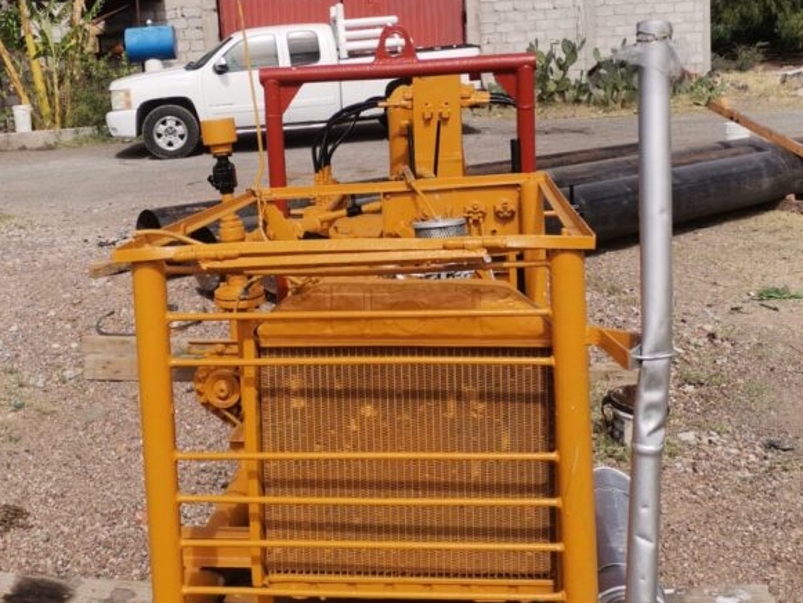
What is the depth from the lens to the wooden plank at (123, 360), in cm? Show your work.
Edge pixels: (82, 368), (192, 368)
Physical size parallel to the image plane ≈ 35.2 cm
Apparent size = 192 − 82 = 110 px
Focal length ≈ 1020 px
Distance from the camera = focal length × physical size ÷ apparent size = 1020 × 35.2 ÷ 110 = 326.4 cm
